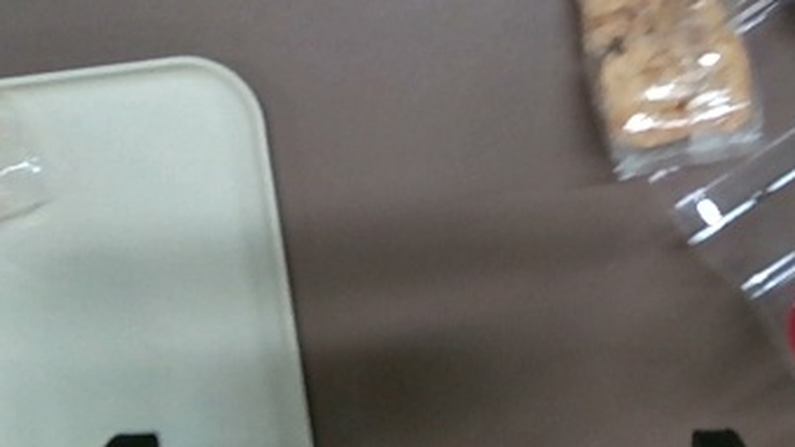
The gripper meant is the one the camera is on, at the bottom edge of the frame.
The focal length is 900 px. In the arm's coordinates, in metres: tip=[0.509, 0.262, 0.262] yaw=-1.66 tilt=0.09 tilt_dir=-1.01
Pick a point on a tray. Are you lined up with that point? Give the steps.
Tray: pixel (178, 270)
Where the gripper would land: (432, 203)
Error right in the picture ≈ -0.117 m
Error up in the picture ≈ -0.028 m
Picture right, in the arm's axes = (cos(yaw), sin(yaw)) = (cos(-1.66), sin(-1.66)) = (-0.089, -0.996)
Picture up, in the arm's axes = (-sin(yaw), cos(yaw)) = (0.996, -0.089)
Move = error right × picture right + error up × picture up = -0.117 × (-0.089, -0.996) + (-0.028) × (0.996, -0.089) = (-0.017, 0.119) m
Target = tip + move = (0.509, 0.262) + (-0.017, 0.119) = (0.492, 0.381) m
Length of the move = √((-0.017)² + 0.119²) = 0.120 m
Lined up (within 0.02 m)? 0.120 ≥ 0.02, so no
